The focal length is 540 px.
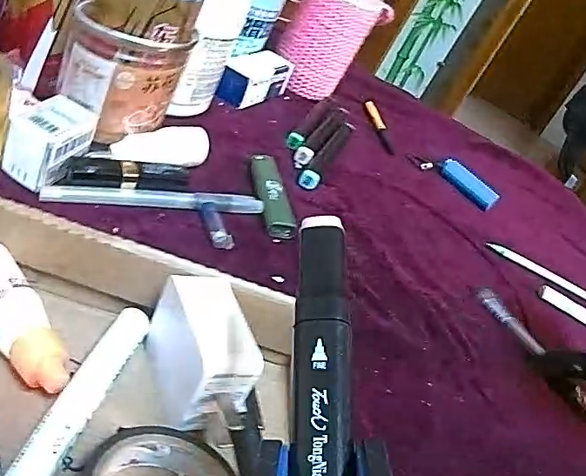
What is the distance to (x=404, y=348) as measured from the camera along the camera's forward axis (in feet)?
1.020

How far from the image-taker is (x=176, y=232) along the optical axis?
305mm

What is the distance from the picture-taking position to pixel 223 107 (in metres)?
0.464

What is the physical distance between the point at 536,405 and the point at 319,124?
31.2 cm

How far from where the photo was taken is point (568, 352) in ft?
1.128

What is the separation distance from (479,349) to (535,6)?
5005 mm

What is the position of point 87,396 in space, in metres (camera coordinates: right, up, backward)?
(-0.076, -0.056, -0.181)

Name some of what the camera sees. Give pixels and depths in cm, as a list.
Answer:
- black art marker [323, 425]: 11.4 cm

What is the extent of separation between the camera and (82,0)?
309 millimetres

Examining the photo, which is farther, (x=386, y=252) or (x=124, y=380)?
(x=386, y=252)

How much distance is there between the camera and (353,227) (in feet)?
1.303

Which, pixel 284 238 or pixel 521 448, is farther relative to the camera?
pixel 284 238

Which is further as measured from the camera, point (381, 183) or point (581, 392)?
point (381, 183)

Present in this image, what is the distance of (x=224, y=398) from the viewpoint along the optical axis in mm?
192

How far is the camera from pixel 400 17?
1227 millimetres

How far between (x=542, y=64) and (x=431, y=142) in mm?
4843

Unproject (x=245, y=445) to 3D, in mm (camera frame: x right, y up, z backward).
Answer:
(-19, -81, -199)

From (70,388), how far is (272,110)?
1.220 feet
